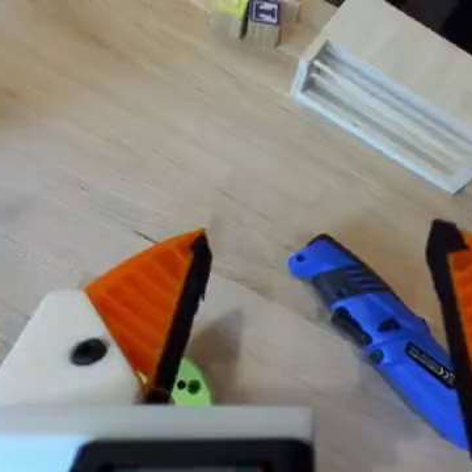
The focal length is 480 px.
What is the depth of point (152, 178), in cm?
40.2
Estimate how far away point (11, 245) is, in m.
0.360
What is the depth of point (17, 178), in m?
0.379
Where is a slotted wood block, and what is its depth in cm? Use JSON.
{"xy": [404, 91], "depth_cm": 42.8}
